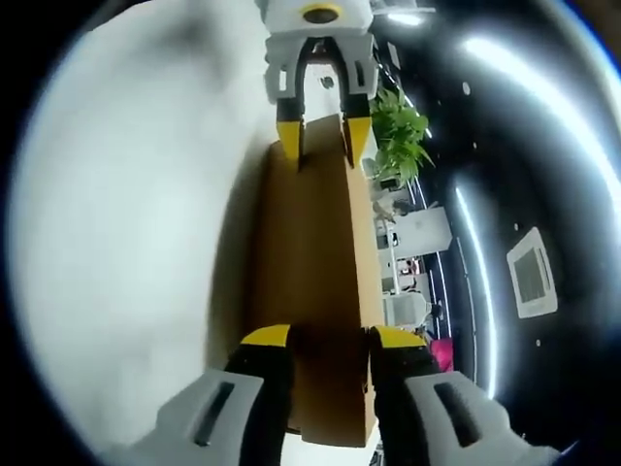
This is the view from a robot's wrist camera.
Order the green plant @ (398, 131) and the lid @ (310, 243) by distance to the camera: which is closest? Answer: The lid
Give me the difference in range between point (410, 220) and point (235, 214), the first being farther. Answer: 4.47 m
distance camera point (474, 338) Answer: 3.25 m
